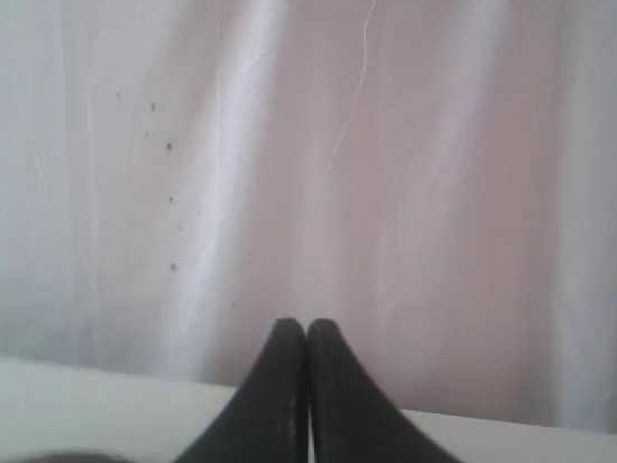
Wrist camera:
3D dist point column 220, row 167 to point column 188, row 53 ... 17.7 centimetres.
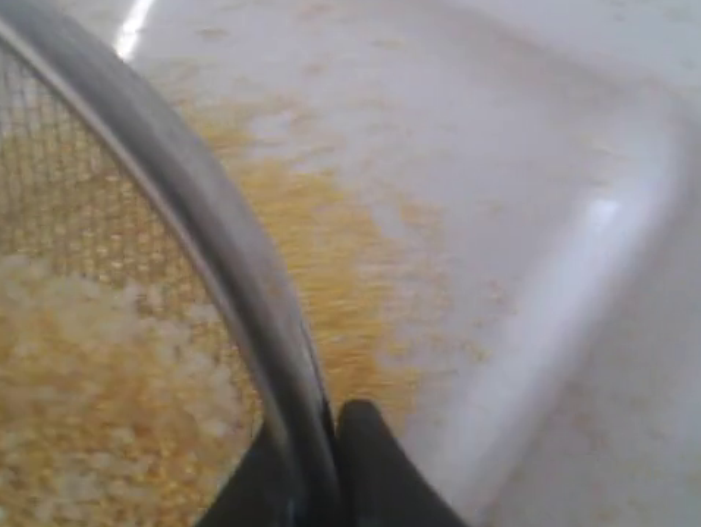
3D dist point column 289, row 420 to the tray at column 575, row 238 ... 11.5 centimetres.
